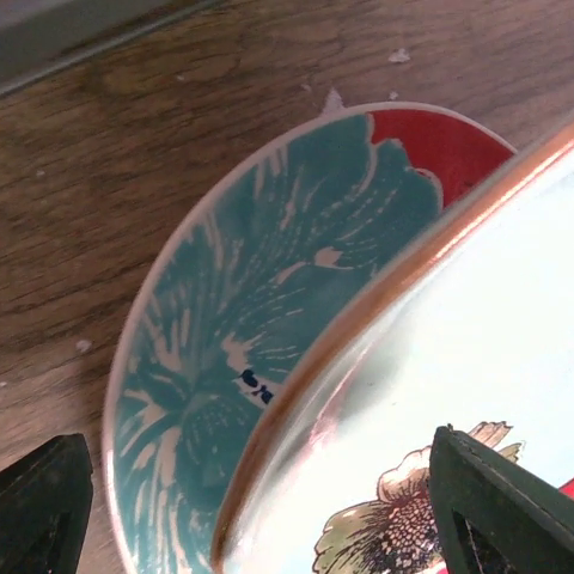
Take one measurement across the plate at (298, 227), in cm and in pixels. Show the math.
True span ≈ 15.4 cm
Opposite edges: (110, 513), (408, 104)
Span in the image = √((408 - 110)² + (513 - 104)²) = 506 px
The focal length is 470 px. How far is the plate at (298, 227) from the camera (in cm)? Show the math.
Depth = focal length × true span / span in the image = 470 × 15.4 / 506 = 14.3 cm
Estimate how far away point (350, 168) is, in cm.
15.6
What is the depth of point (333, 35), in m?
0.176
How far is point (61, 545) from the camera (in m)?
0.082
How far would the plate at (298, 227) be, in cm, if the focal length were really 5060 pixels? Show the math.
Depth = focal length × true span / span in the image = 5060 × 15.4 / 506 = 154.0 cm
